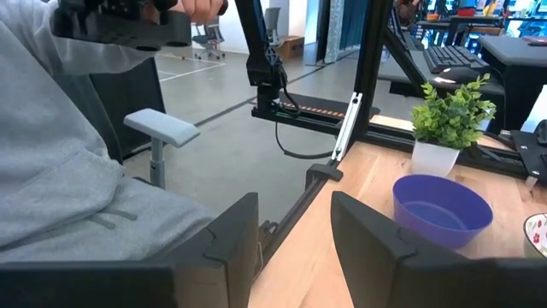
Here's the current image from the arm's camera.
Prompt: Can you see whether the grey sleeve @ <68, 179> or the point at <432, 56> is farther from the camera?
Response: The point at <432, 56>.

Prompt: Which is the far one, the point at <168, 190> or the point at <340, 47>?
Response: The point at <340, 47>.

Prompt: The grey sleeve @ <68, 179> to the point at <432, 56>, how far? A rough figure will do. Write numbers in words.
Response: One hundred fourteen centimetres.

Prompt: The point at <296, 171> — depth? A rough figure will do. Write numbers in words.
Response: One hundred ninety-five centimetres.

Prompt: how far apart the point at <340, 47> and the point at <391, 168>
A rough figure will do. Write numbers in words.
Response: Five hundred nineteen centimetres.

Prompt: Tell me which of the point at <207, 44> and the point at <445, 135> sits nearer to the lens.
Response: The point at <445, 135>.

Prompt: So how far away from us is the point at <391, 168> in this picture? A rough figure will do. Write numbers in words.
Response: Fifty-one centimetres.

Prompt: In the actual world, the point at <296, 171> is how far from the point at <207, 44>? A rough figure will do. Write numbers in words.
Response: Three hundred eighty-six centimetres.

